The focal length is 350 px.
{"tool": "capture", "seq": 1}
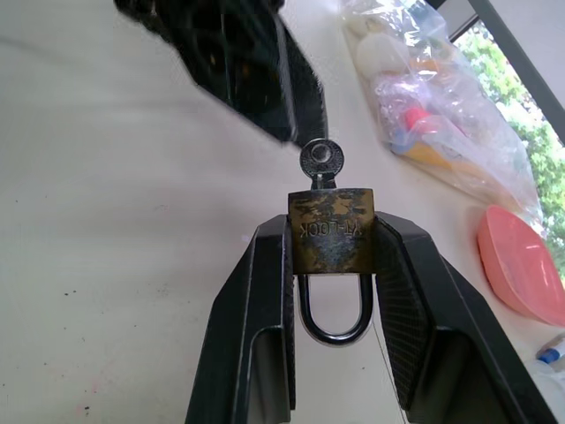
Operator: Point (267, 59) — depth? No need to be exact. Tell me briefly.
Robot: 0.10 m, roughly.
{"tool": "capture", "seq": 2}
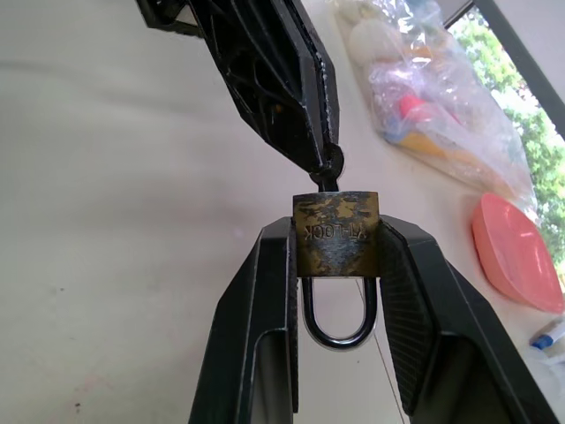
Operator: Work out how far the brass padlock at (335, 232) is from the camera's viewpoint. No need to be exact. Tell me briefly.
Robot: The brass padlock at (335, 232) sits about 0.10 m away.
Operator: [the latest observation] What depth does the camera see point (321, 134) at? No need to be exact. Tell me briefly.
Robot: The camera is 0.11 m from point (321, 134).
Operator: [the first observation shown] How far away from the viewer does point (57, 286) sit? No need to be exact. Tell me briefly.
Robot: Roughly 0.17 m.
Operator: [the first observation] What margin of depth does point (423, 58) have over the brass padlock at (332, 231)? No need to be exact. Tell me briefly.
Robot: Approximately 0.41 m.
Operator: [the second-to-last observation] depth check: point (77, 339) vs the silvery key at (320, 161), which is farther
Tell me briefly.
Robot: Point (77, 339) sits farther back.
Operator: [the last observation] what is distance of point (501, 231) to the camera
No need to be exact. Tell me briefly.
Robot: Around 0.45 m.
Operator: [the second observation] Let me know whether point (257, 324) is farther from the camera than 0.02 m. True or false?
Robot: true
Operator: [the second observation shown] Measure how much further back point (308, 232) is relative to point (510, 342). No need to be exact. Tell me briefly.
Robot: The gap is 0.04 m.
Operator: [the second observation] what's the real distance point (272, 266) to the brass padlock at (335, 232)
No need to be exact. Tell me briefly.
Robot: That's roughly 0.03 m.
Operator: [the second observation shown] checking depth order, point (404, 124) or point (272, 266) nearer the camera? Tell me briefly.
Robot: Point (272, 266) is closer.
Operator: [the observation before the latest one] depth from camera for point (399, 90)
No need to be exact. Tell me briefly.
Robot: I'd say 0.44 m.
